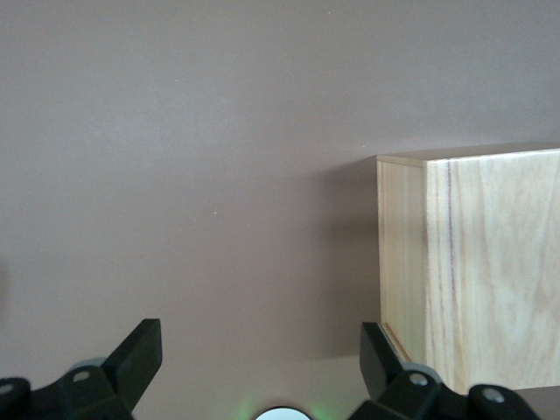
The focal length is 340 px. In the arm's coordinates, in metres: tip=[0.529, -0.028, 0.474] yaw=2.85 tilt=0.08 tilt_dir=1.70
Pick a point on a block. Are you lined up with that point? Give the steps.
Block: at (469, 214)
Going straight down, the gripper lands at: (269, 206)
Error right in the image ≈ 0.260 m
Error up in the image ≈ 0.012 m (measured parallel to the ground, though from here the point appears below the landing spot)
Image right, in the arm's axes = (cos(yaw), sin(yaw)) = (cos(2.85), sin(2.85)) = (-0.958, 0.287)
Image up, in the arm's axes = (-sin(yaw), cos(yaw)) = (-0.287, -0.958)
Move = error right * image right + error up * image up = 0.260 * (-0.958, 0.287) + 0.012 * (-0.287, -0.958) = (-0.253, 0.063) m
New position = tip + move = (0.529, -0.028) + (-0.253, 0.063) = (0.276, 0.035) m
Distance to move = sqrt((-0.253)^2 + 0.063^2) = 0.261 m
Lined up (within 0.02 m)? 0.261 >= 0.02, so no
